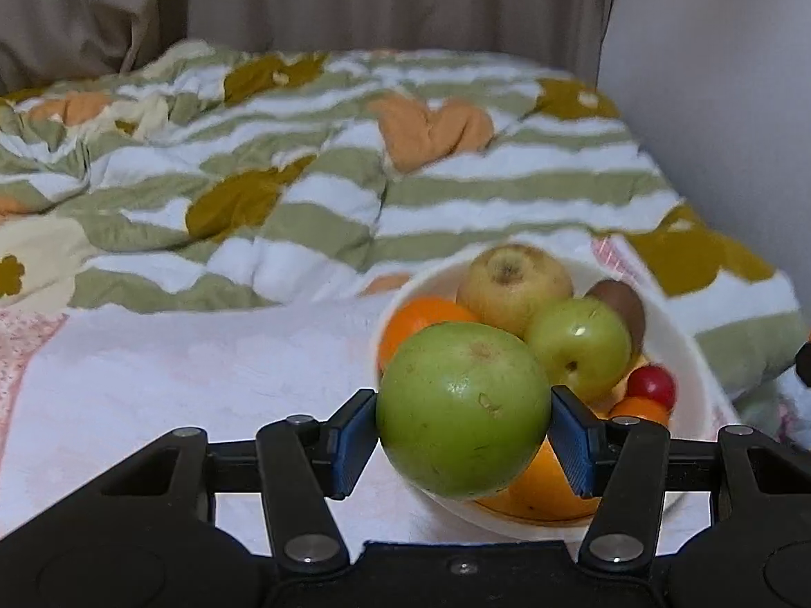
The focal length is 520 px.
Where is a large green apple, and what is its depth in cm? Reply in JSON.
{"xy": [462, 404], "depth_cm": 12.4}
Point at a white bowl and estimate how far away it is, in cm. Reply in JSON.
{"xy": [666, 344], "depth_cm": 31.8}
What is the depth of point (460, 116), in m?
0.873
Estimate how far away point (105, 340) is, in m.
0.303
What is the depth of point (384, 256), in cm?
66.3
